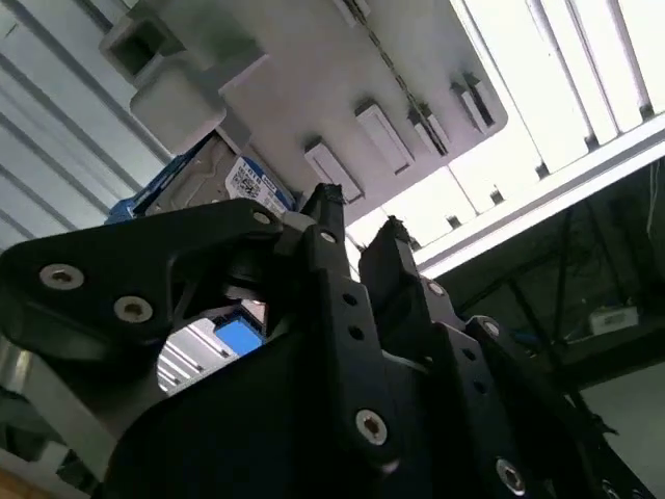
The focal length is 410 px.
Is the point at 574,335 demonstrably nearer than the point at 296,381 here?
No

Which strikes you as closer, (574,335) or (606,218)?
(606,218)

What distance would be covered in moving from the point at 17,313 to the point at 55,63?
1.025 feet

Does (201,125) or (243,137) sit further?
(243,137)

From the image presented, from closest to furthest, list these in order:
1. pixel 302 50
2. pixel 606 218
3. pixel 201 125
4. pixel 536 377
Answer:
pixel 536 377 → pixel 201 125 → pixel 302 50 → pixel 606 218

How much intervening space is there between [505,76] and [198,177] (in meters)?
0.224

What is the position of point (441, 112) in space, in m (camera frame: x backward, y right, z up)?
(-0.299, 0.080, 0.098)

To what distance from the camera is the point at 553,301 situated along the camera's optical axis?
141.2cm

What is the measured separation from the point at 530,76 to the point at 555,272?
4.058ft

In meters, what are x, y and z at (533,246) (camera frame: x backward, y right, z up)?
(-1.313, 0.649, 0.002)

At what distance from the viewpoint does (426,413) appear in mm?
80

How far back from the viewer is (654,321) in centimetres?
146.1

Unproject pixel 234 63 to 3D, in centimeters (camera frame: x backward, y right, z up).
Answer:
(-22.1, -5.2, 9.9)

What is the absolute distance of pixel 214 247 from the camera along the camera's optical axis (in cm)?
9.4

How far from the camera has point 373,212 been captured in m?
0.354

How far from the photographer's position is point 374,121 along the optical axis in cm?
29.6

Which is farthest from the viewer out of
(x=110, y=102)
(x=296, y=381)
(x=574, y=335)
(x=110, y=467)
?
(x=574, y=335)

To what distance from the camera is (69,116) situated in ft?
1.031

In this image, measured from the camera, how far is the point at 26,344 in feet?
0.201

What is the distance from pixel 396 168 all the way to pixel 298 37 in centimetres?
11.5

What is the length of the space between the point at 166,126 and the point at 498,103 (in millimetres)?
217

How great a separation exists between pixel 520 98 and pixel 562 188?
0.089 m

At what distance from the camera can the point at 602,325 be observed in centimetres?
146.7
